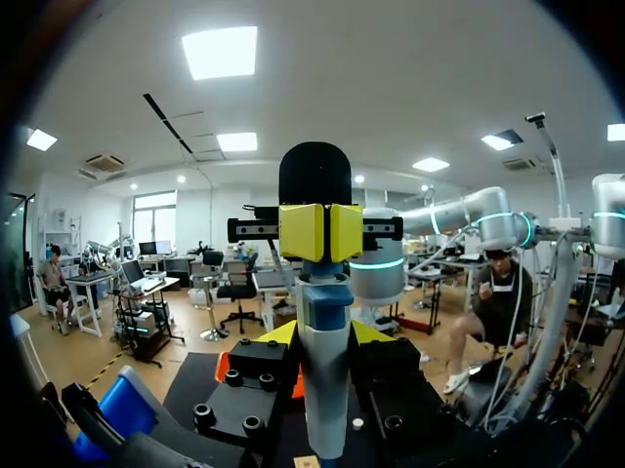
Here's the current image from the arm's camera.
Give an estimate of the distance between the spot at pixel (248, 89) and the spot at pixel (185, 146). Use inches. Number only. 65.7
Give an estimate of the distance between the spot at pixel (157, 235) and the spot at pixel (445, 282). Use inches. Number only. 296.6
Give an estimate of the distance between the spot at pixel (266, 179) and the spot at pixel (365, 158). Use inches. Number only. 94.6
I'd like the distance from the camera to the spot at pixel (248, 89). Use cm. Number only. 154.0
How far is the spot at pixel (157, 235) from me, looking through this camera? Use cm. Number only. 437.8
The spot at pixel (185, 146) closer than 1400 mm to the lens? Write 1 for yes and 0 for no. 0
